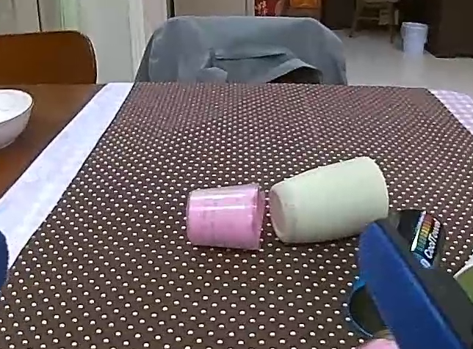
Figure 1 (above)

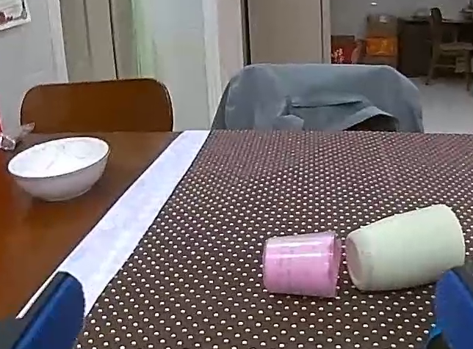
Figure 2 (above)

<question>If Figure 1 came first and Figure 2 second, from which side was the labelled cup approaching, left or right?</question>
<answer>Left.</answer>
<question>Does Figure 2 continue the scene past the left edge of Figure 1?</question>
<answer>Yes.</answer>
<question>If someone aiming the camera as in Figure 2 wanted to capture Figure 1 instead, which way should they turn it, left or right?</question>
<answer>Right.</answer>
